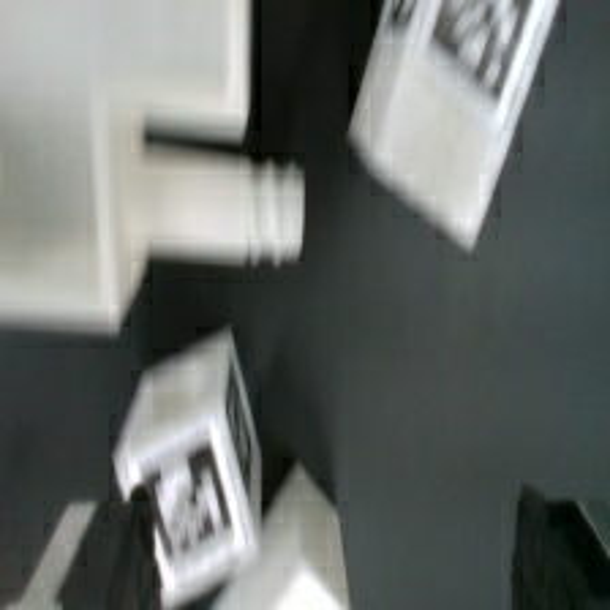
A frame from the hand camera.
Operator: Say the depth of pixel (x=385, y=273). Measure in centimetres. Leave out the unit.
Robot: 14.3
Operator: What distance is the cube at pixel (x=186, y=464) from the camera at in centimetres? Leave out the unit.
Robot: 11.7
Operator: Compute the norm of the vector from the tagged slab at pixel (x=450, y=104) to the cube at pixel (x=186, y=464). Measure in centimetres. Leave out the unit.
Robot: 8.6
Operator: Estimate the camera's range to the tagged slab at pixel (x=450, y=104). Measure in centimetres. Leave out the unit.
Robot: 10.4
